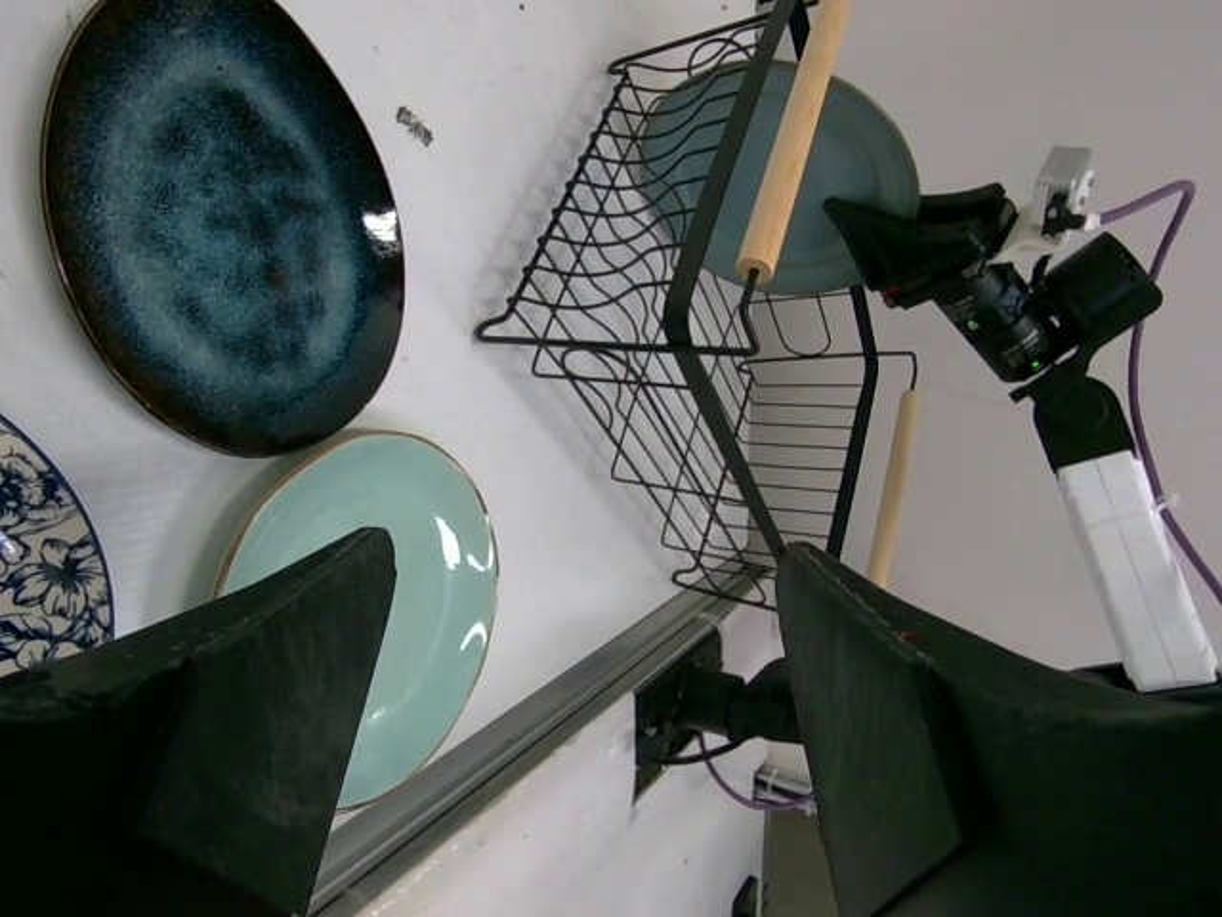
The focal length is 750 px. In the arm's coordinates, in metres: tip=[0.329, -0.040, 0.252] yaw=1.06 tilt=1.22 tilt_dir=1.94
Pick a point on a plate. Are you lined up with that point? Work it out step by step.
Plate: pixel (222, 218)
Spot straight below the gripper: (55, 486)
Gap right in the image ≈ 0.074 m
Gap up in the image ≈ 0.110 m
Image right, in the arm's axes = (cos(yaw), sin(yaw)) = (cos(1.06), sin(1.06)) = (0.489, 0.872)
Image up, in the arm's axes = (-sin(yaw), cos(yaw)) = (-0.872, 0.489)
Move = gap right × image right + gap up × image up = 0.074 × (0.489, 0.872) + 0.110 × (-0.872, 0.489) = (-0.060, 0.118) m
New position = tip + move = (0.329, -0.040) + (-0.060, 0.118) = (0.269, 0.078) m
Length of the move = √((-0.060)² + 0.118²) = 0.132 m
Lined up (within 0.02 m)? 0.132 ≥ 0.02, so no
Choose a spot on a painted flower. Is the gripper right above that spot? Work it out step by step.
Painted flower: pixel (65, 581)
Spot straight below the gripper: (55, 486)
Gap right in the image ≈ 0.005 m
Gap up in the image ≈ -0.035 m
Image right, in the arm's axes = (cos(yaw), sin(yaw)) = (cos(1.06), sin(1.06)) = (0.489, 0.872)
Image up, in the arm's axes = (-sin(yaw), cos(yaw)) = (-0.872, 0.489)
Move = gap right × image right + gap up × image up = 0.005 × (0.489, 0.872) + (-0.035) × (-0.872, 0.489) = (0.033, -0.013) m
New position = tip + move = (0.329, -0.040) + (0.033, -0.013) = (0.362, -0.053) m
Length of the move = √(0.033² + (-0.013)²) = 0.035 m
Lined up (within 0.02 m)? 0.035 ≥ 0.02, so no
